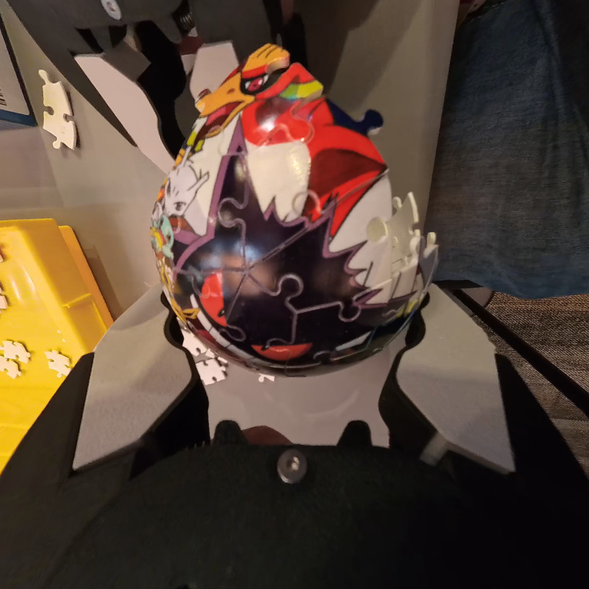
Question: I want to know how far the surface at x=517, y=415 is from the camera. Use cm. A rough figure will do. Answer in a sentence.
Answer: The surface at x=517, y=415 sits 6 cm from the camera.

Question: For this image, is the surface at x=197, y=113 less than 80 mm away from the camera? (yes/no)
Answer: No

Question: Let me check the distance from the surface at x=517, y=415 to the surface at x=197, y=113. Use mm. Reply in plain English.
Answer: Straight-line distance, the surface at x=517, y=415 to the surface at x=197, y=113: 199 mm.

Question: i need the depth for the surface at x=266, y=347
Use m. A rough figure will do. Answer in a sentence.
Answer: Measured from the camera, the surface at x=266, y=347 is 0.07 m away.

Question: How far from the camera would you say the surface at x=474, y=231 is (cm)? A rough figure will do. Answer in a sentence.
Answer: The surface at x=474, y=231 sits 20 cm from the camera.

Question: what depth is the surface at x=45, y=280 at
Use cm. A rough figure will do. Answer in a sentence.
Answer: The estimated depth of the surface at x=45, y=280 from the camera is 18 cm.

